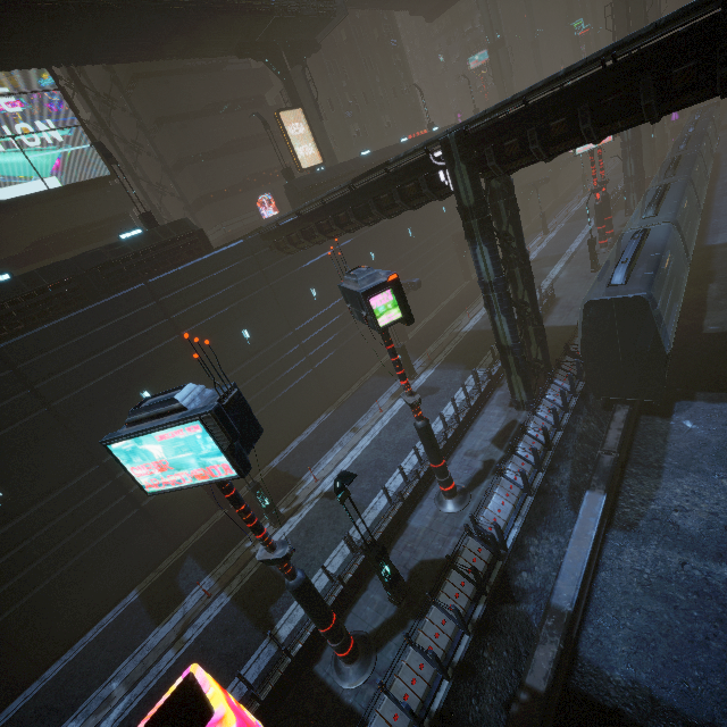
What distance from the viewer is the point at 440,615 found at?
33.8 feet

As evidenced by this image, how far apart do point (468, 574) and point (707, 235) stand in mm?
32477

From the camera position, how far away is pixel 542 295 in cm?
2488

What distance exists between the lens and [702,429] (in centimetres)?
1393

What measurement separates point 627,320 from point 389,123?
41.3 metres

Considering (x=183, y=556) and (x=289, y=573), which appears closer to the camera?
(x=289, y=573)

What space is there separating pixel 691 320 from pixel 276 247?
76.5 ft

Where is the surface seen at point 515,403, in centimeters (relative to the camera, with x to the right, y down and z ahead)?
(716, 190, 1716)

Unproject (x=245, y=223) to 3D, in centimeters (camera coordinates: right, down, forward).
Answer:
(-1047, -1249, 3238)

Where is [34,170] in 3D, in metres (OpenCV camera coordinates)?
(-20.07, -11.75, 22.19)

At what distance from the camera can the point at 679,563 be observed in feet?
34.7

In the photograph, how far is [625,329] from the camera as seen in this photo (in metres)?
13.8

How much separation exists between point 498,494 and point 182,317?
1653 centimetres

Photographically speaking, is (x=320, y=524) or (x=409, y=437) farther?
(x=409, y=437)

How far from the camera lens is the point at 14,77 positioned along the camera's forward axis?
21516 mm

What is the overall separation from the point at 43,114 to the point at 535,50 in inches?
2821

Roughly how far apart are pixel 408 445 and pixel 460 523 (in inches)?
213

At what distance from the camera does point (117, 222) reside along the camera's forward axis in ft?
87.1

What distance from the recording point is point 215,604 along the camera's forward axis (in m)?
14.5

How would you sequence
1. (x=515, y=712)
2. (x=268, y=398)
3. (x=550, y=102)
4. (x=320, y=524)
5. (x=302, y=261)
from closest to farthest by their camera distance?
(x=515, y=712)
(x=550, y=102)
(x=320, y=524)
(x=268, y=398)
(x=302, y=261)

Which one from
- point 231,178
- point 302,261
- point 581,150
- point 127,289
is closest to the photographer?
point 127,289

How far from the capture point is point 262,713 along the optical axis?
1008 centimetres

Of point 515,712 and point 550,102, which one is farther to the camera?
point 550,102
